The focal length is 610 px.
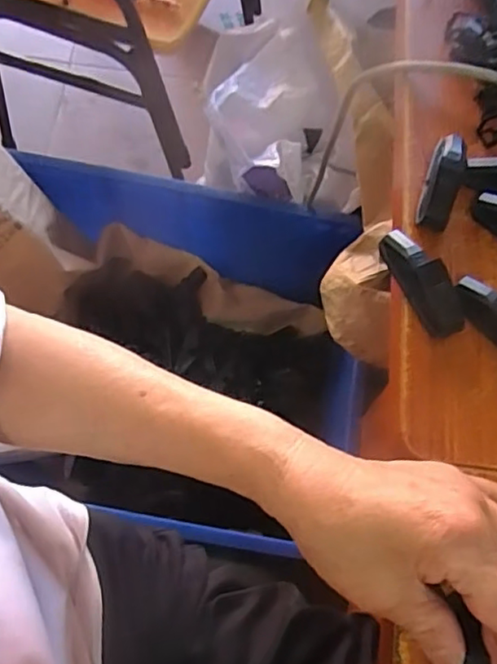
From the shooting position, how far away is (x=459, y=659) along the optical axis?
0.903 ft

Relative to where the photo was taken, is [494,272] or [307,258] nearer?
[494,272]

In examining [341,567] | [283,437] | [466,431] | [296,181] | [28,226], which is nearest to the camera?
[341,567]

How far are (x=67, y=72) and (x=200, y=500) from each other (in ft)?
2.127

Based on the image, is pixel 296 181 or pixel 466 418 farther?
pixel 296 181

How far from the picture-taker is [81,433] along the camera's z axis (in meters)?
0.334

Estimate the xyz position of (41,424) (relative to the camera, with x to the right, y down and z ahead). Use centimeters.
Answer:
(-11.5, 5.2, 33.7)

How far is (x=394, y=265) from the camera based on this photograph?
38.0 cm

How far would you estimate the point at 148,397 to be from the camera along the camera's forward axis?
32.1 cm

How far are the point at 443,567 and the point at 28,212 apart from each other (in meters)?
0.629

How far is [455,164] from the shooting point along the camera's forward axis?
0.401 meters

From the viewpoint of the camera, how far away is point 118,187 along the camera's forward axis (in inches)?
30.92

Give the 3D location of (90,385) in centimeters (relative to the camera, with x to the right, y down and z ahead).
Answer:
(-8.5, 3.0, 32.8)

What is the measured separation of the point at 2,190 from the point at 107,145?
0.516 metres

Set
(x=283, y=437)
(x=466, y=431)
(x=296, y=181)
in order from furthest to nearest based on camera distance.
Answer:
(x=296, y=181) > (x=466, y=431) > (x=283, y=437)

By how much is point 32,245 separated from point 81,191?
109mm

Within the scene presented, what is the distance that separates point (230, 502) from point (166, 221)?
384mm

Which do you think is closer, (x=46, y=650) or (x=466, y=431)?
(x=46, y=650)

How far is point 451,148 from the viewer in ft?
1.352

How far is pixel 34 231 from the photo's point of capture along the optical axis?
0.726 m

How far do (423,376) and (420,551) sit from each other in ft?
0.416

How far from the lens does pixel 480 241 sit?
1.321ft

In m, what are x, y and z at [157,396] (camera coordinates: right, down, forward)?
(-0.048, 0.035, 0.321)
